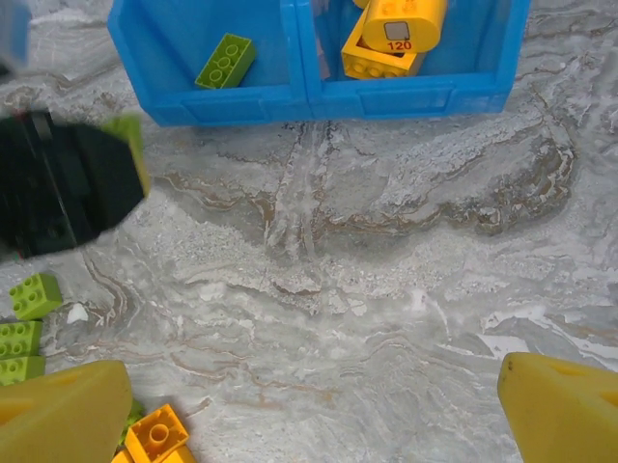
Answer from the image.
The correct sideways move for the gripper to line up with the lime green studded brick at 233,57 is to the left.
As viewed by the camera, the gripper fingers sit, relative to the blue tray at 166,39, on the right.
